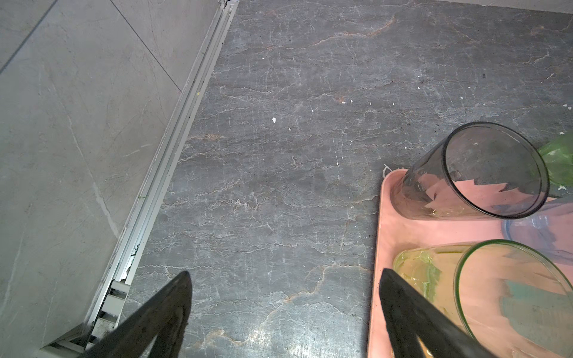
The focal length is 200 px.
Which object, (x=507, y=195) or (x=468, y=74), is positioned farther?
(x=468, y=74)

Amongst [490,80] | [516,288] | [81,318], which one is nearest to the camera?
[516,288]

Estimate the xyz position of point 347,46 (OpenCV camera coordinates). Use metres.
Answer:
(0.122, -0.231, 0.401)

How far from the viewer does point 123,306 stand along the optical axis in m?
0.288

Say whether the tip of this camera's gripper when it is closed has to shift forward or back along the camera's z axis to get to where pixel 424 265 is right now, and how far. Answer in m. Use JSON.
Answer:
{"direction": "forward", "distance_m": 0.111}

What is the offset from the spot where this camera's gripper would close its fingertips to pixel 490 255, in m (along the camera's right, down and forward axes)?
(0.173, 0.017, 0.075)

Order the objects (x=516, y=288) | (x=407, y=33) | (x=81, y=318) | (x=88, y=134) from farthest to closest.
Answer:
(x=407, y=33), (x=81, y=318), (x=88, y=134), (x=516, y=288)

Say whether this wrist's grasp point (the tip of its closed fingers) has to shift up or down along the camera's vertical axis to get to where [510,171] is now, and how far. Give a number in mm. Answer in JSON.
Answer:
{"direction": "up", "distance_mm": 49}

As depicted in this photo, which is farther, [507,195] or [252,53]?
[252,53]

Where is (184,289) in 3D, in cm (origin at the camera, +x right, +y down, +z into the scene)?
(-4.5, 4.9, 8.9)

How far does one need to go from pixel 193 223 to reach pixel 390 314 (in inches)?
11.89

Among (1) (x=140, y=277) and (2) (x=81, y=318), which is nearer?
(1) (x=140, y=277)

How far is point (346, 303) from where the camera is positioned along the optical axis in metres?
0.272

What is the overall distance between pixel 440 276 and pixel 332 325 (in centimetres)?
15.7

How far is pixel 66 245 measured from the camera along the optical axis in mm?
287

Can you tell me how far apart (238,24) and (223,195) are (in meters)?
0.355

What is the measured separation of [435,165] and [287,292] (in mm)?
233

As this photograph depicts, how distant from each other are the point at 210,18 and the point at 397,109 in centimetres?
48.2

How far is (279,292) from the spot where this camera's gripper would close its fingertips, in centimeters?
21.6

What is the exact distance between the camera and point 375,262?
28.0 centimetres

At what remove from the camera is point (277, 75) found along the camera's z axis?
391 mm

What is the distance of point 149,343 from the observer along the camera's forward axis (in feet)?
0.217

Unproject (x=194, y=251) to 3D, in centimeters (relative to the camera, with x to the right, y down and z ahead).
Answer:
(-14.0, 11.5, 30.4)

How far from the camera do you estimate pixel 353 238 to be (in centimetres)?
29.5

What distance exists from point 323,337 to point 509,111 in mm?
450

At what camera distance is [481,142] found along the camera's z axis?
0.654ft

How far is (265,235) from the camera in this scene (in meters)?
0.304
